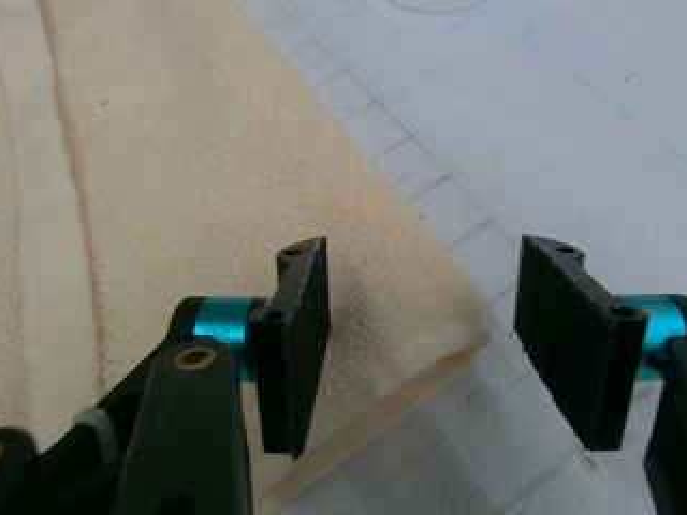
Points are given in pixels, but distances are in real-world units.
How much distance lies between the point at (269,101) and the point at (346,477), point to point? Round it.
12 centimeters

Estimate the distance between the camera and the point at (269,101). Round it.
16 centimeters

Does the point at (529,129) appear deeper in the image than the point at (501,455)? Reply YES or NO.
YES

